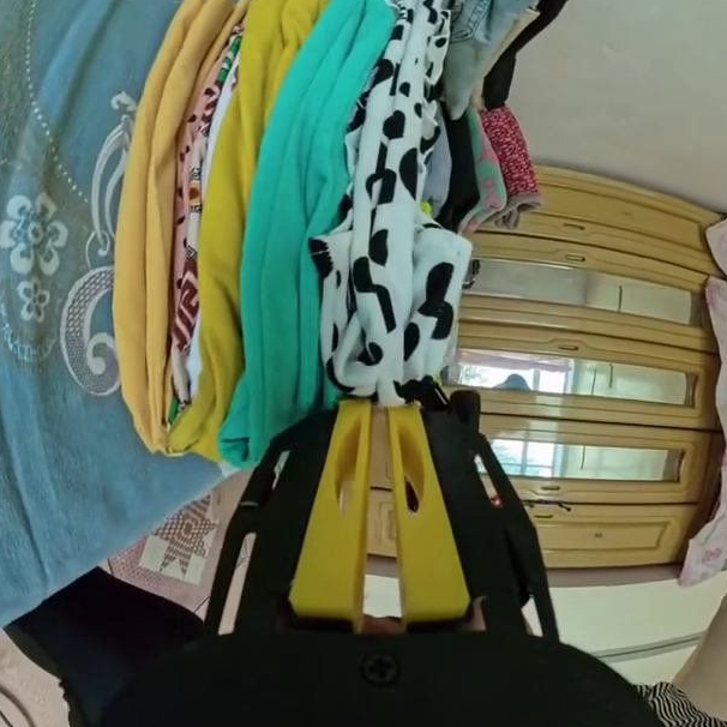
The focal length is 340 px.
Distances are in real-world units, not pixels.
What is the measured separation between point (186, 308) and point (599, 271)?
186.8 centimetres

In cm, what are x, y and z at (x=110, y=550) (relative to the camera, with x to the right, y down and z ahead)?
(-19.5, 13.1, 18.6)

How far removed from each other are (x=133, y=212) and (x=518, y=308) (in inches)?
65.13

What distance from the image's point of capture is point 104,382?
0.614 ft

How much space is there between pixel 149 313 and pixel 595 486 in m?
2.06

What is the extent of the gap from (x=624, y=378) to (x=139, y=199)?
2018 mm

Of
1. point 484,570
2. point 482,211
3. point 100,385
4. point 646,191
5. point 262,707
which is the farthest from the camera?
point 646,191

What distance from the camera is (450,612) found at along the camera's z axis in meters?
0.05

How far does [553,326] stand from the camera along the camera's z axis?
152.6cm

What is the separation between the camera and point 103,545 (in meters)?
0.18

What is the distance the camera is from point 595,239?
4.700 feet

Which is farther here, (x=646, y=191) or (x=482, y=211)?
(x=646, y=191)

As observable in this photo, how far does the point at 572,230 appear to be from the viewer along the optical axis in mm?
1458

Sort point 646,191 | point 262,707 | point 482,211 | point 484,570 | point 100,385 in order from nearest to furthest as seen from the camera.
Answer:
point 262,707, point 484,570, point 100,385, point 482,211, point 646,191

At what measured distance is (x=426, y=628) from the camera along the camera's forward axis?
0.05 meters

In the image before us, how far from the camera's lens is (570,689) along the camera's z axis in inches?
1.22

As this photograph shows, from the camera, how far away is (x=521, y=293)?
1566 millimetres

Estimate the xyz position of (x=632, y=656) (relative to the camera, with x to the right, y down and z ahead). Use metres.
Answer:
(1.944, 2.019, 1.271)

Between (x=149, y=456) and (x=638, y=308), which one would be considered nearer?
(x=149, y=456)

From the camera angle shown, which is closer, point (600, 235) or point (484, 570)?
point (484, 570)

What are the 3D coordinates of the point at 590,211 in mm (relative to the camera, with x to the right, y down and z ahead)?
(1157, -837, 1431)

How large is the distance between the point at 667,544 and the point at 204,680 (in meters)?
2.60

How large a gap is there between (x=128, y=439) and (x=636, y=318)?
2.05 m
